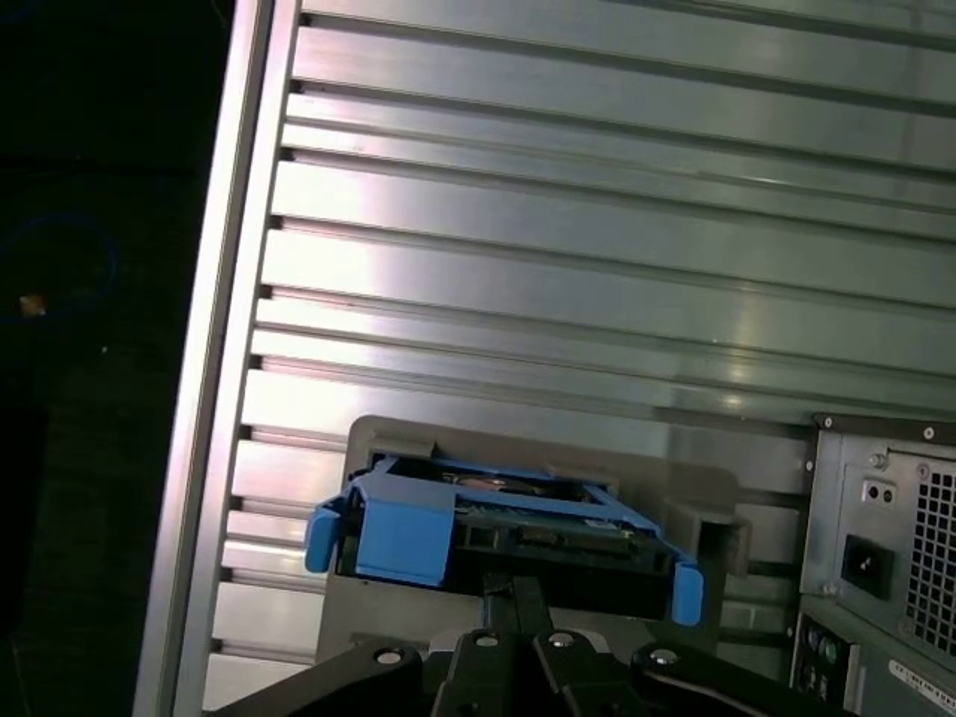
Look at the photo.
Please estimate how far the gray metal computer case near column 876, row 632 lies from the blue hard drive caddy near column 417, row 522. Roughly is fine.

About 10 inches, straight-line.

